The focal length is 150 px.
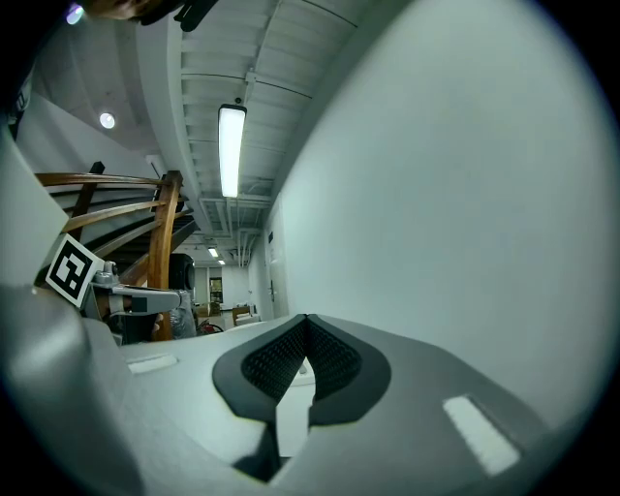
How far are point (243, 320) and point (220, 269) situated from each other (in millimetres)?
1882

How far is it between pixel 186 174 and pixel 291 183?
120.1 centimetres

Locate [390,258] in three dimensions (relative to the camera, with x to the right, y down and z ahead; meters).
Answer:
(0.278, 0.042, 0.461)

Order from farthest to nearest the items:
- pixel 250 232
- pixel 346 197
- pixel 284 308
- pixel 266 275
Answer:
pixel 250 232 > pixel 266 275 > pixel 284 308 > pixel 346 197

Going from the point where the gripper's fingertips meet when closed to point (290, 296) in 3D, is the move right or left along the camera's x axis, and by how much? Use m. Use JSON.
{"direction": "left", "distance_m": 0.171}

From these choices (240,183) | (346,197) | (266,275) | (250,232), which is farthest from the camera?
(250,232)

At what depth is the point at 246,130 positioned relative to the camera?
3.762 ft

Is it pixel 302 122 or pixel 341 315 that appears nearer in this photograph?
pixel 341 315

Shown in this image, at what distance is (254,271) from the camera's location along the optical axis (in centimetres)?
372.0

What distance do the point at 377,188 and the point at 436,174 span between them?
0.707 feet

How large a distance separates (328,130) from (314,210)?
50.9 centimetres

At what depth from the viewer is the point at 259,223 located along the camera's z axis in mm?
2851

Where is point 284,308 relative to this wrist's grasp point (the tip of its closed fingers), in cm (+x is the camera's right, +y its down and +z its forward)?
(-26.7, 64.8, 145.3)

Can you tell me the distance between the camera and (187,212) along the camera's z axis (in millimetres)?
1678

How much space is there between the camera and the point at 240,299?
420.1 cm

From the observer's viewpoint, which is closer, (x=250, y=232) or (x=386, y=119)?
(x=386, y=119)

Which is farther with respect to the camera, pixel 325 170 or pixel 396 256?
pixel 325 170

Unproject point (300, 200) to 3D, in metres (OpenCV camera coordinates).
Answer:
(-0.063, -0.357, 1.121)

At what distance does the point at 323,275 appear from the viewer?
0.849 meters

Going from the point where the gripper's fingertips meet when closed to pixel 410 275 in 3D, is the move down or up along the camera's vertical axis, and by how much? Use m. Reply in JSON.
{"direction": "down", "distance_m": 0.039}

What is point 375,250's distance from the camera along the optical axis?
52.1 cm

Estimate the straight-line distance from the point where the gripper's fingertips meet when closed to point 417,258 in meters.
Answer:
0.426

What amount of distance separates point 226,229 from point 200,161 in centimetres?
158.9

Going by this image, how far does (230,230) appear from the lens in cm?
267.8

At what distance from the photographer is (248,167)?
63.79 inches

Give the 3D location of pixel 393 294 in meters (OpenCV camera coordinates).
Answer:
(0.287, 0.163, 0.446)

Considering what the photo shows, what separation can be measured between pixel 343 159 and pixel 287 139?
1.037 metres
